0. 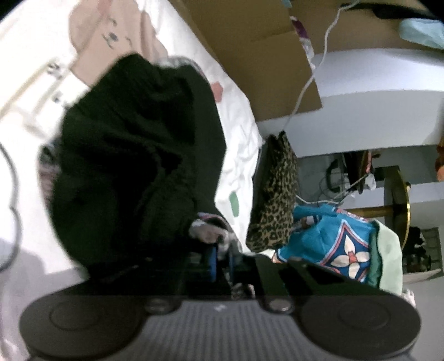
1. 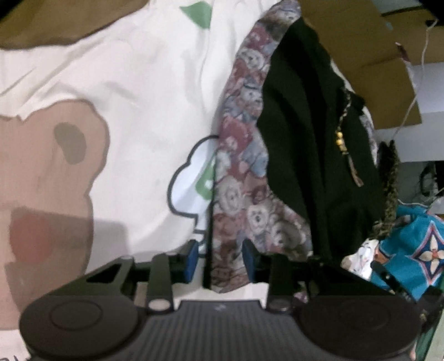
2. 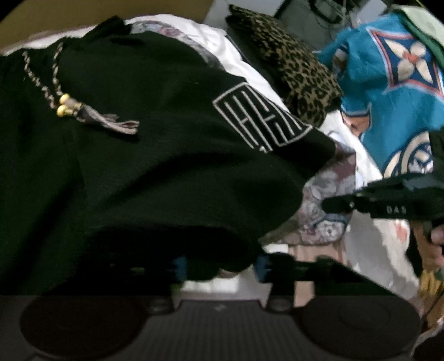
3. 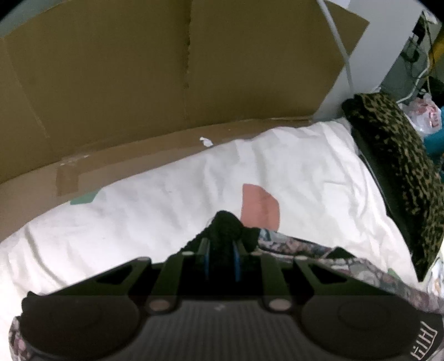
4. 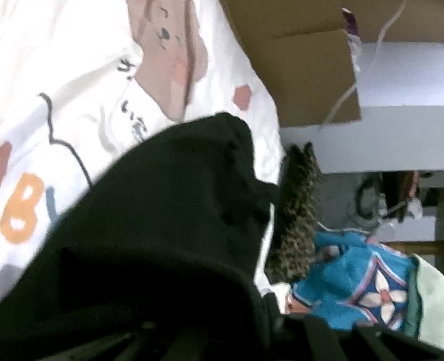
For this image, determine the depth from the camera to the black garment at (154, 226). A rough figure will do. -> 27 centimeters
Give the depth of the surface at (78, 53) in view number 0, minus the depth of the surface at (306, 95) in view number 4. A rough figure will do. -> -54 centimeters
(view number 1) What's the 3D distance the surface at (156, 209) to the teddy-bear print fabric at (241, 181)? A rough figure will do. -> 9 centimeters
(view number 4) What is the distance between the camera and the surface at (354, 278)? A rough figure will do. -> 69 centimeters
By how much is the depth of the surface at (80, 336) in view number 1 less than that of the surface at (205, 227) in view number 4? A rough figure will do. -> 30 centimeters
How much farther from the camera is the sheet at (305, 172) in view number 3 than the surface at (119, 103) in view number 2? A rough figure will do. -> 10 centimeters
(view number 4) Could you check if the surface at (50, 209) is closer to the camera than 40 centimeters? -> Yes
